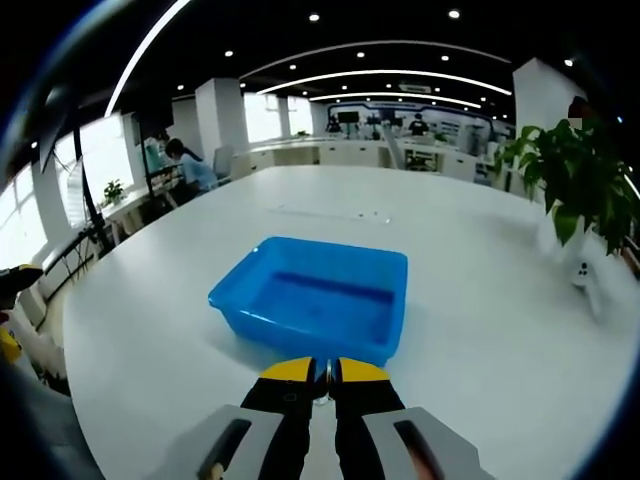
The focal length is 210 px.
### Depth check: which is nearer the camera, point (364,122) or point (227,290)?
Between point (364,122) and point (227,290), the one more in the foreground is point (227,290).

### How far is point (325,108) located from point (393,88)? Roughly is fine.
distance from point (325,108) to point (393,88) is roughly 78 inches

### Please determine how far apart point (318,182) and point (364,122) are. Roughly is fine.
Straight-line distance, point (318,182) to point (364,122): 206 inches.

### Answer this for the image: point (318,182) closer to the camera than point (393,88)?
Yes

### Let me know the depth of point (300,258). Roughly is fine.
The depth of point (300,258) is 10 inches.

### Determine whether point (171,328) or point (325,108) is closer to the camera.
Measured from the camera, the closer of point (171,328) and point (325,108) is point (171,328).

